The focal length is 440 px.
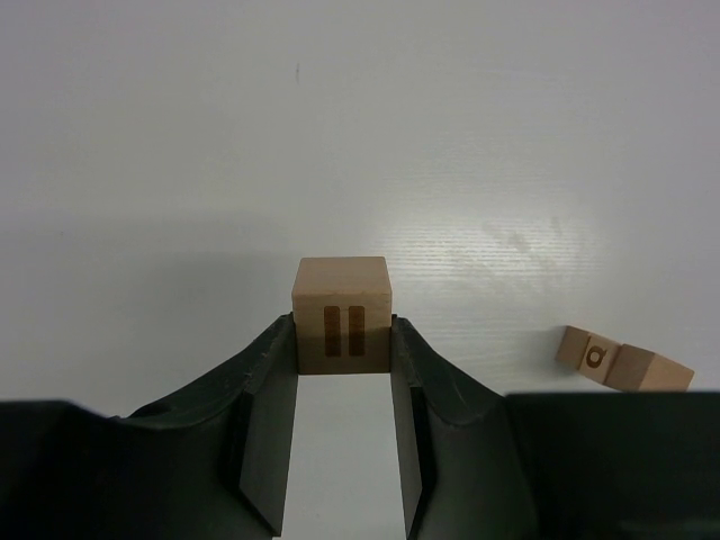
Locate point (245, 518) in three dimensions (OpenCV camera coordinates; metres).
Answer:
(-0.022, 0.046, 0.081)

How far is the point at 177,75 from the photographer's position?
1.064 feet

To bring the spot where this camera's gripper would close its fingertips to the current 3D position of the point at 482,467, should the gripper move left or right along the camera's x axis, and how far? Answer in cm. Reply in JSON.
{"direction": "right", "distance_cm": 1.9}

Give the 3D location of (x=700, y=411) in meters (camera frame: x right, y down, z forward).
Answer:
(0.025, 0.011, 0.033)

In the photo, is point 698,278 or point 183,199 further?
point 698,278

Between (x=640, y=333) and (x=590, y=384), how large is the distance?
0.058m

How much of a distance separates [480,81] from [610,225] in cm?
15.3

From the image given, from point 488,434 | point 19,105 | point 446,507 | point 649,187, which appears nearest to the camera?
point 488,434

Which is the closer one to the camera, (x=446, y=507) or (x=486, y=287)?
(x=446, y=507)

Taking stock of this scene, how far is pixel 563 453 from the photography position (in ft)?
0.102

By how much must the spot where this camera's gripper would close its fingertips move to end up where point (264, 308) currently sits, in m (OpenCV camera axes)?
(-0.069, 0.011, 0.186)

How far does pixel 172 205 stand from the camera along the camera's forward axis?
1.075 feet

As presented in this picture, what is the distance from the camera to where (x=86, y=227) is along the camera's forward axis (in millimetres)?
324

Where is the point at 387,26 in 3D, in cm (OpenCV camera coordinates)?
(1.8, -18.5, 33.2)

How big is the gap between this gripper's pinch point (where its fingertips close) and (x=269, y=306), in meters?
0.197

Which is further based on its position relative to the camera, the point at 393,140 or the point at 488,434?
the point at 393,140

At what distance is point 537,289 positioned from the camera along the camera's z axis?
1.141 ft

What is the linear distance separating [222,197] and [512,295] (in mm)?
236

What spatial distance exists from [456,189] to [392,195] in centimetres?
5.0

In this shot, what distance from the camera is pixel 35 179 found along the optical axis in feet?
1.053

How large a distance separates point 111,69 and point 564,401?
0.385m

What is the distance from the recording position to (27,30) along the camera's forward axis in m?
0.317

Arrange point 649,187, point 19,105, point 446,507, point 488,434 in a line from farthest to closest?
1. point 649,187
2. point 19,105
3. point 446,507
4. point 488,434

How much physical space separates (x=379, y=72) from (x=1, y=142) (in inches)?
11.12

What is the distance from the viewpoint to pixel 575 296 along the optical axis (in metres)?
0.350

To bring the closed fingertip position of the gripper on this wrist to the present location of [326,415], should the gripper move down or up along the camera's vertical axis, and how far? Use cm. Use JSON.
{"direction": "down", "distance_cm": 9.4}

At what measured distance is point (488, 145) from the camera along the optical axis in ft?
1.117
